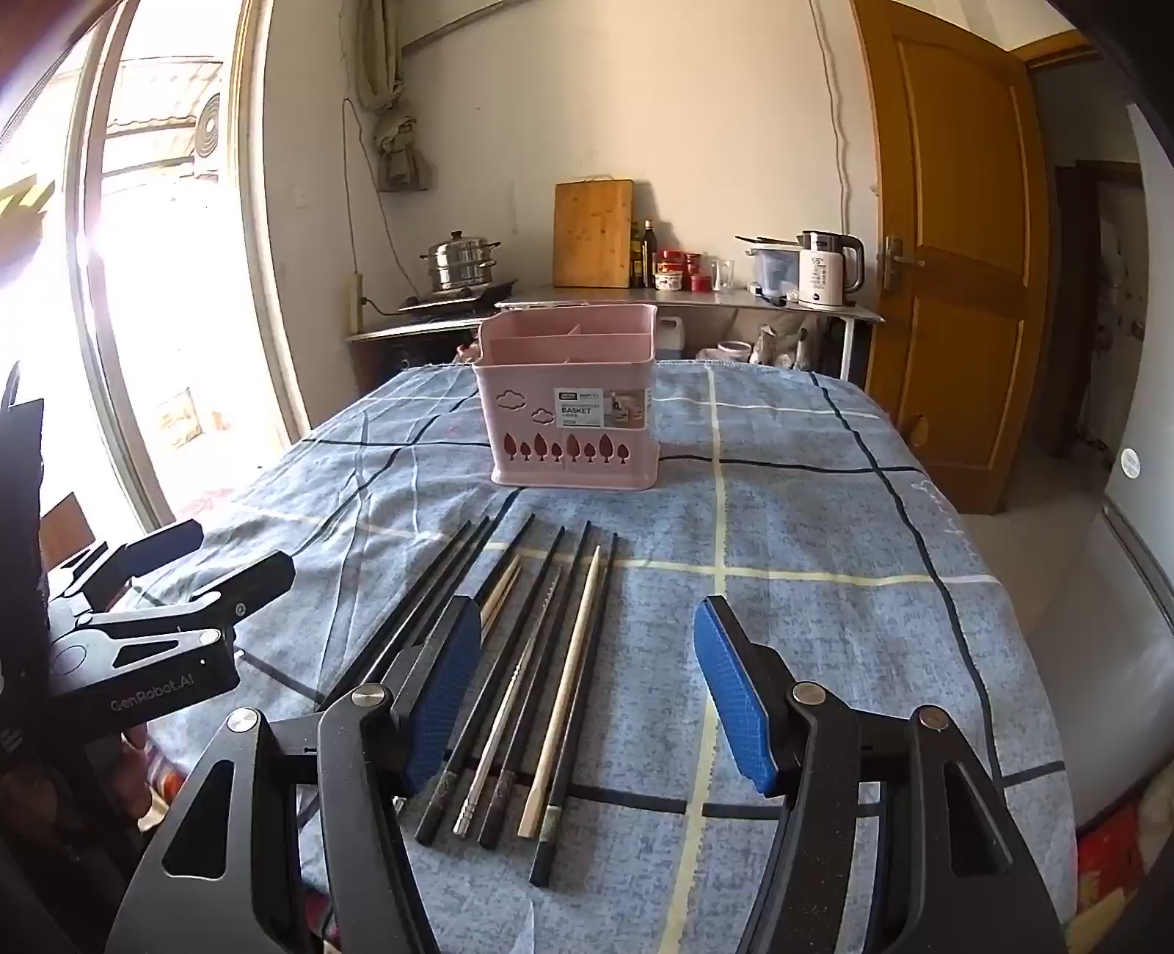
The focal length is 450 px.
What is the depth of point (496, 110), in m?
1.34
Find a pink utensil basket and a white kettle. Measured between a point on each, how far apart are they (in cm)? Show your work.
Pink utensil basket: at (564, 379), depth ≈ 34.1 cm
White kettle: at (825, 286), depth ≈ 106.8 cm
Offset across the image ≈ 87.2 cm
Depth offset = 106.8 - 34.1 = 72.7 cm
Distance = √(offset across the image² + depth offset²) = √(87.2² + 72.7²) = 113.5 cm
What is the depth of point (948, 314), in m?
1.04
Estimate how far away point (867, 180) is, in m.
1.15
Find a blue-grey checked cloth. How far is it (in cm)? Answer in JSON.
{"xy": [789, 501], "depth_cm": 33.2}
